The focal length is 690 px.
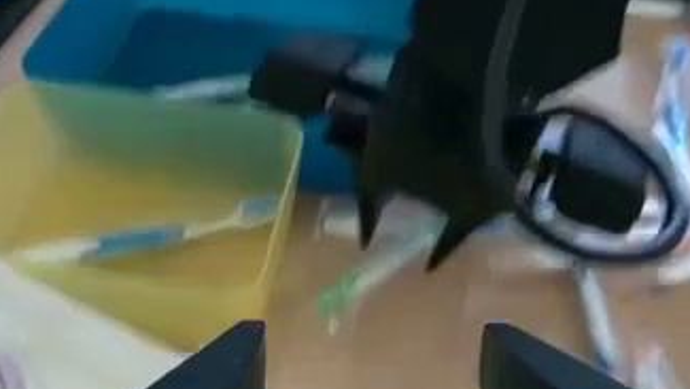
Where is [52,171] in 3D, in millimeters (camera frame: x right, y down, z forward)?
(-193, -15, 442)

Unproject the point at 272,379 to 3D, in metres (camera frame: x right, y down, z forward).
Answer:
(-0.039, 0.099, 0.363)

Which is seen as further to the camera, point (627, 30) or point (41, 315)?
point (627, 30)

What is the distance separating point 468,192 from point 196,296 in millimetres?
137

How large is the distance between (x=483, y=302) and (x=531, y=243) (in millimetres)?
51

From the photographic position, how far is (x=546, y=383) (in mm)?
82

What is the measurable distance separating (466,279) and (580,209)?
11.9 cm

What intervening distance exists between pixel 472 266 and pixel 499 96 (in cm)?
19.8

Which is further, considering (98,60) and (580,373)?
(98,60)

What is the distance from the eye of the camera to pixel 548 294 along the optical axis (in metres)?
0.408

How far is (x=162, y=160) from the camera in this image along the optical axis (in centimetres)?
43.3

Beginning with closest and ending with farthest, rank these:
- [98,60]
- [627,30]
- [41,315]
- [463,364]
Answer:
[41,315], [463,364], [98,60], [627,30]

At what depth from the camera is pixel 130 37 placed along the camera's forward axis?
54.3 cm

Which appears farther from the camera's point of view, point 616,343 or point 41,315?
point 616,343

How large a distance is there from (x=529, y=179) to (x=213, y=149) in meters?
0.192

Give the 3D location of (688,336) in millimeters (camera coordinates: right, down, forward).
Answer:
(195, 81, 395)

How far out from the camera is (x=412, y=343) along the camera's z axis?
1.256 feet

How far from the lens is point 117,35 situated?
0.527 meters

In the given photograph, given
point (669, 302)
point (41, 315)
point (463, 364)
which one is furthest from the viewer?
point (669, 302)

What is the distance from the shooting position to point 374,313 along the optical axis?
394 mm

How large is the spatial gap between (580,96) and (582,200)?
0.242 metres

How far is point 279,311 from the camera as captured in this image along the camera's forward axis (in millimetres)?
391

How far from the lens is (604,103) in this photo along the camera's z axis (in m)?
0.520
